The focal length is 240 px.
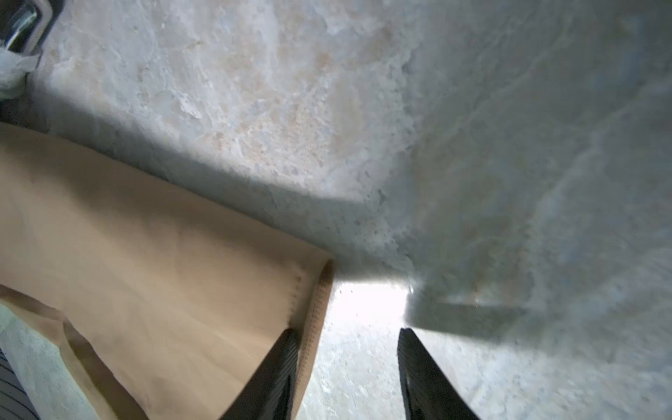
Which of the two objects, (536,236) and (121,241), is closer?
(536,236)

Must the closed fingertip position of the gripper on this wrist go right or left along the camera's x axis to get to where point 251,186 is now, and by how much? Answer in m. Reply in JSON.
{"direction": "left", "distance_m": 0.042}

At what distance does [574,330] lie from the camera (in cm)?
7.8

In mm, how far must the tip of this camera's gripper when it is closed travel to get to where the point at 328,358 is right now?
35

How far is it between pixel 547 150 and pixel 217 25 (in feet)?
0.416

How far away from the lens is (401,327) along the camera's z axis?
101 mm

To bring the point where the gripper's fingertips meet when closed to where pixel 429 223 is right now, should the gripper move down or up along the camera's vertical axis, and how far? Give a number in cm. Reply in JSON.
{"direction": "up", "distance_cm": 4.6}

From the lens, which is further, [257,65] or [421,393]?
[257,65]

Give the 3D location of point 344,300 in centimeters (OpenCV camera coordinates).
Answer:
(0.2, 4.0, 10.8)

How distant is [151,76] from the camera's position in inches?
4.57

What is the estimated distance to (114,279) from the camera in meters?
0.162

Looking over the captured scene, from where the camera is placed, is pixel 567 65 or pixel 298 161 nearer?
pixel 567 65

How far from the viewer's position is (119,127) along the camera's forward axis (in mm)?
133

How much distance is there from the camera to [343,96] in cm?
8.6

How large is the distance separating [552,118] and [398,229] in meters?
0.055

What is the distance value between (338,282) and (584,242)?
0.086m

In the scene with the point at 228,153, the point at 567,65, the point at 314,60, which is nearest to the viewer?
the point at 567,65

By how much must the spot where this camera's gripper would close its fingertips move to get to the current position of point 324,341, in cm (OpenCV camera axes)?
(-0.8, 1.2, 2.4)

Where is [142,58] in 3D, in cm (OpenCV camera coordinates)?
(-9.7, -6.9, 11.5)

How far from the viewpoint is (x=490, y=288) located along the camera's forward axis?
85 millimetres

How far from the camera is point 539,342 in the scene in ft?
0.273

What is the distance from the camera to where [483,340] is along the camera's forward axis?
0.296ft

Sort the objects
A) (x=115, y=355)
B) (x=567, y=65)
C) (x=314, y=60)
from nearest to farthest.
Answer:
(x=567, y=65)
(x=314, y=60)
(x=115, y=355)

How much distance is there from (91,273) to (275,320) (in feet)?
0.558

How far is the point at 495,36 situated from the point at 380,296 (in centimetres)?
9.2

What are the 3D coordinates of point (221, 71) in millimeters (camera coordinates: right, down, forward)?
(-51, -55, 102)
